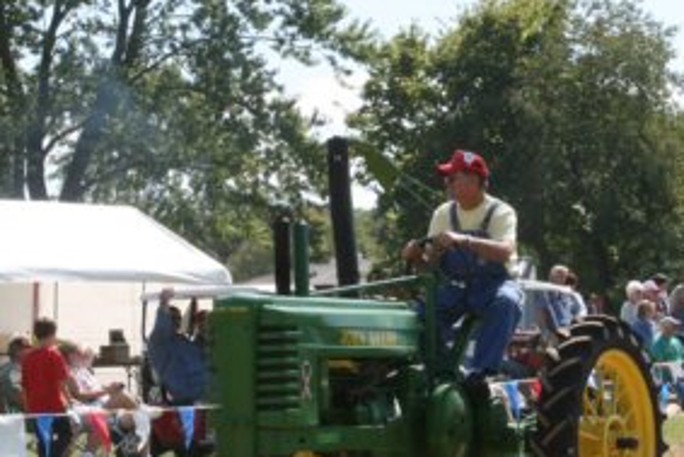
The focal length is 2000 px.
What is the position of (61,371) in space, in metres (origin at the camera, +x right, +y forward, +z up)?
(-2.44, 17.44, -1.24)

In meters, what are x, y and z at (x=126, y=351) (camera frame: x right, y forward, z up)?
(-2.88, 26.80, -1.65)

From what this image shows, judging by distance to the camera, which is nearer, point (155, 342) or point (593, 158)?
point (155, 342)

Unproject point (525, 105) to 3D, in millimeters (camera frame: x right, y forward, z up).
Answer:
(5247, 57070, 3519)

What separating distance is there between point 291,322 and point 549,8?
5439 cm

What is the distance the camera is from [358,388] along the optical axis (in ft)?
31.1

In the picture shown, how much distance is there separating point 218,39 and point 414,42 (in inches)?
632

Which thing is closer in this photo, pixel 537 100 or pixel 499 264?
pixel 499 264

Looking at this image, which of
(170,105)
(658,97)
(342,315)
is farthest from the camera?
(658,97)

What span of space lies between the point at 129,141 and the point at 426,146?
52.8ft

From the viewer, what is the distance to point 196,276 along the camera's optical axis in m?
26.2

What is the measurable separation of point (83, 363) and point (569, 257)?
130 feet

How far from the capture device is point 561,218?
187ft

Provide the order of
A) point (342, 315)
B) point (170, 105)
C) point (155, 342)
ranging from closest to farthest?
point (342, 315), point (155, 342), point (170, 105)

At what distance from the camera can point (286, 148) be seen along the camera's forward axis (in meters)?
48.5

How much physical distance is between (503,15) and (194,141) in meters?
17.7

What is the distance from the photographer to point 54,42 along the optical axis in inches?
1898

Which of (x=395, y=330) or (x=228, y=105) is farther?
(x=228, y=105)

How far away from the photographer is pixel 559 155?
56.7 meters

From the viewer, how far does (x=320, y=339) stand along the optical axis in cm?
905

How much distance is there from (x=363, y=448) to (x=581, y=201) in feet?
159

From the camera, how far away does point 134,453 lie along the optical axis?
1786 centimetres

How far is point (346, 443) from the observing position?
9237mm
